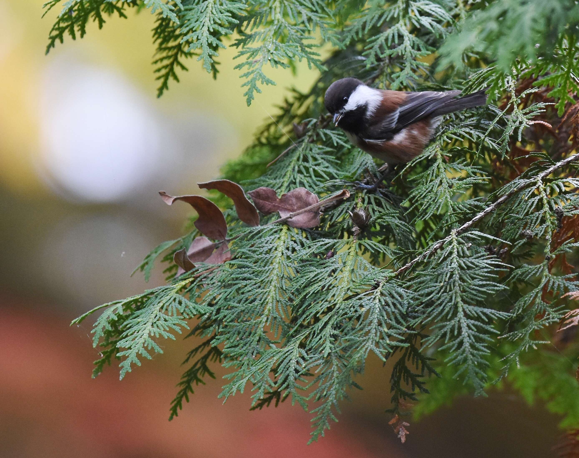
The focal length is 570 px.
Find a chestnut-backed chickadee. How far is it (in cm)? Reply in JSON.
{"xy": [392, 116], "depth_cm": 39.2}
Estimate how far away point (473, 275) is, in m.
0.263
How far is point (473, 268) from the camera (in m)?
0.270
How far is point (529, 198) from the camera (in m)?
0.281
